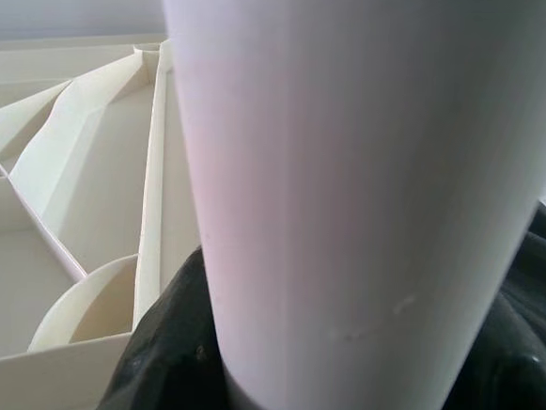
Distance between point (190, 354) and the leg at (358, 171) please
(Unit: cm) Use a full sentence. A straight line from point (190, 354) to the leg at (358, 171) would be 3.6 centimeters long.
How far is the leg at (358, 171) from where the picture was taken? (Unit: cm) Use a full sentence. The z-distance from the camera to the leg at (358, 171) is 4.8 centimeters.
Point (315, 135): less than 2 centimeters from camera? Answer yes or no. No
